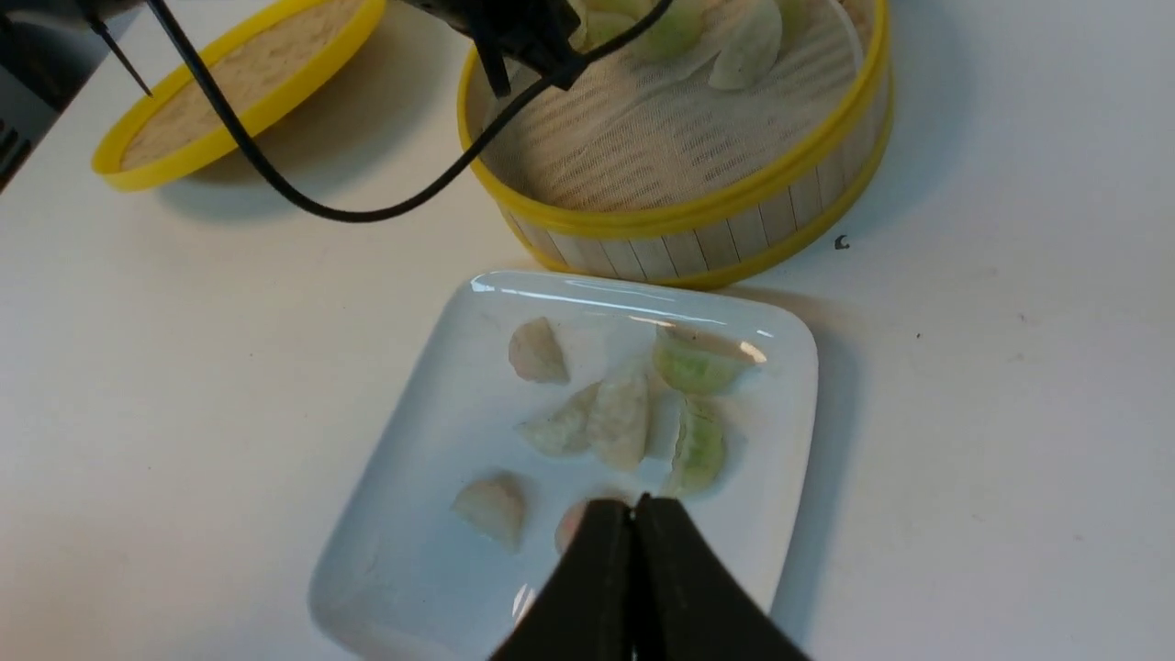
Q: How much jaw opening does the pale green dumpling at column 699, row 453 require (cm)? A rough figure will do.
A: 3 centimeters
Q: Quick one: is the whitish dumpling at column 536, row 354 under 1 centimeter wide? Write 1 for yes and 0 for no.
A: 0
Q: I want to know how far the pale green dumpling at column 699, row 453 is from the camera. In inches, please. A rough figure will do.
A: 17 inches
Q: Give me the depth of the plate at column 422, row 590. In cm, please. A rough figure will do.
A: 45 centimeters
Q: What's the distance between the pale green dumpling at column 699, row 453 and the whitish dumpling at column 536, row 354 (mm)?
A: 122 millimeters
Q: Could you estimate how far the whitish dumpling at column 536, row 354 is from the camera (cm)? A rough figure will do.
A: 49 centimeters
